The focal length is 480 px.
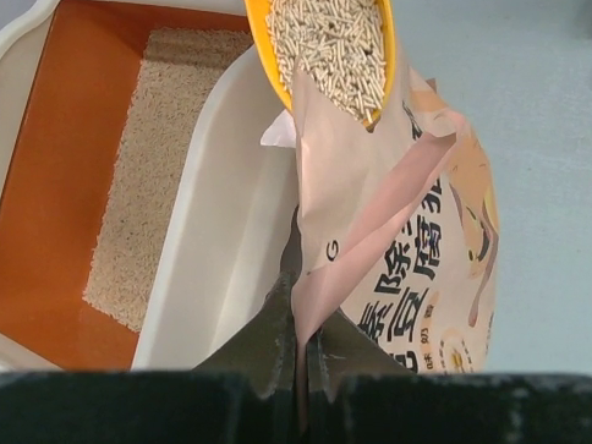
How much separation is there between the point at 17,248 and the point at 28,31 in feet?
0.653

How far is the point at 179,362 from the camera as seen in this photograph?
31.5 centimetres

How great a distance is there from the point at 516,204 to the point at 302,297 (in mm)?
313

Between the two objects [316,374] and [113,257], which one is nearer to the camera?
[316,374]

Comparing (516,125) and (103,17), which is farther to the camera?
(103,17)

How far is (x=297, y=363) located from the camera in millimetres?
85

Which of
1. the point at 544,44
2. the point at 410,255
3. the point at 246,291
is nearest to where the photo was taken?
the point at 410,255

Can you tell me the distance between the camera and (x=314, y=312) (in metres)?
0.103

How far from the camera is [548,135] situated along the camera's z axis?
0.361 m

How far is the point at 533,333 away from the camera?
0.357 m

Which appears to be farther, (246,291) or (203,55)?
(203,55)

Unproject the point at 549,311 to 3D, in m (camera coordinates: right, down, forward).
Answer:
(0.191, 0.067, 0.353)

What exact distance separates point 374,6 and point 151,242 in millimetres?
365

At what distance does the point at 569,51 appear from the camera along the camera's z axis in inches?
14.09

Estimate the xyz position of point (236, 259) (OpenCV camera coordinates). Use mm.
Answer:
(-41, 26, 335)

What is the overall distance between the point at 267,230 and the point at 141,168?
0.767ft

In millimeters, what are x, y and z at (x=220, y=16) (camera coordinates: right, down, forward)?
(-63, -174, 400)

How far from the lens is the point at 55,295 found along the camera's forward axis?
1.642ft

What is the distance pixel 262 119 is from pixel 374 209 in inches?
8.74

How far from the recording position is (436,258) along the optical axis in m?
0.225

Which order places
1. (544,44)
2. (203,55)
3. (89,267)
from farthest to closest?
(89,267) → (203,55) → (544,44)

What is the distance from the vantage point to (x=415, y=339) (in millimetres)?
219

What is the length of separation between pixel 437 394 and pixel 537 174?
0.376 meters
